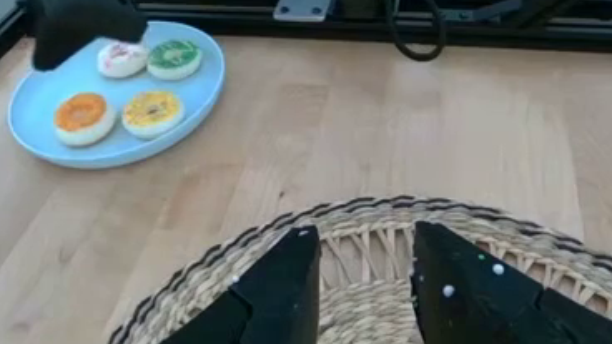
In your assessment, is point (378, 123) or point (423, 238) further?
point (378, 123)

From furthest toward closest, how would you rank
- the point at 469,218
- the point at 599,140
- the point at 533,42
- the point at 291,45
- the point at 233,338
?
the point at 291,45 > the point at 533,42 > the point at 599,140 > the point at 469,218 > the point at 233,338

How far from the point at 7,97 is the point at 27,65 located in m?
0.05

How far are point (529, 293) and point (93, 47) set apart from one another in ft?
1.72

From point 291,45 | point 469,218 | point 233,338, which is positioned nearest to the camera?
point 233,338

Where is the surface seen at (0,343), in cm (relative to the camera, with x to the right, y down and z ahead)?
(-18.4, 10.3, 33.0)

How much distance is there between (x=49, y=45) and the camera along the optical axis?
1.181 ft

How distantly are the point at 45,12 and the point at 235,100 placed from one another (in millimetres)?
190

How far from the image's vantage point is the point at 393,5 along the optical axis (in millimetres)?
489

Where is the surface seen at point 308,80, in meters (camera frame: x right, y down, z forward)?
(0.002, -0.080, 0.469)

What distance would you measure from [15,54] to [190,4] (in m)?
0.18

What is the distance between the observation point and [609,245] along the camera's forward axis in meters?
0.33

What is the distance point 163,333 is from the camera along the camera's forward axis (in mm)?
317

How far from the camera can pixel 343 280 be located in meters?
0.33

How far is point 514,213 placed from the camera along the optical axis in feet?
1.16

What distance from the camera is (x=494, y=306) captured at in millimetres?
70

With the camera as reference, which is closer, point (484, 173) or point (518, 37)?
point (484, 173)

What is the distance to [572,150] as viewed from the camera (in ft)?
1.25

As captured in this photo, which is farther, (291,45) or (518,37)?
(291,45)

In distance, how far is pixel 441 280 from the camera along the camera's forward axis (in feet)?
0.28

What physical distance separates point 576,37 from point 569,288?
24.4cm

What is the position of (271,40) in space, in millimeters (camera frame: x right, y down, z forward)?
(-33, -127, 517)

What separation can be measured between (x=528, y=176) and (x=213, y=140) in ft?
0.78
